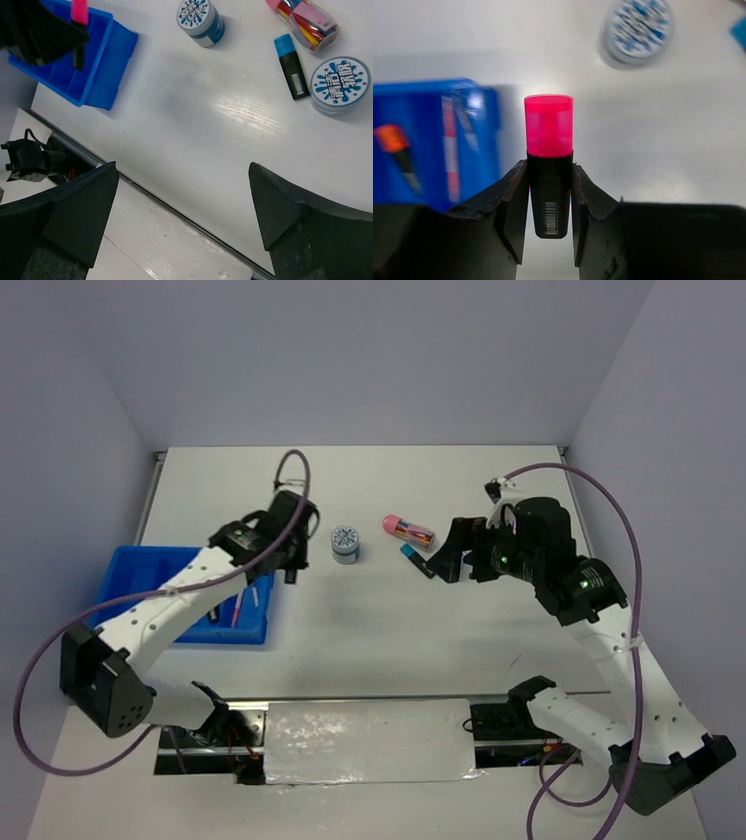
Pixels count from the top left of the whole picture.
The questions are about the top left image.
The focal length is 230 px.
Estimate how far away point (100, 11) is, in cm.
45.5
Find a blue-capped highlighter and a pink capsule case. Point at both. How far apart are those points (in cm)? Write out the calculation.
Blue-capped highlighter: at (292, 65), depth ≈ 35.3 cm
Pink capsule case: at (304, 17), depth ≈ 32.3 cm
Gap across the image ≈ 6.1 cm
Depth gap = 35.3 - 32.3 = 3.0 cm
Straight-line distance = √(gap across the image² + depth gap²) = √(6.1² + 3.0²) = 6.8 cm
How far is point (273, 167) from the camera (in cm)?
37.2
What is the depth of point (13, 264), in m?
0.07
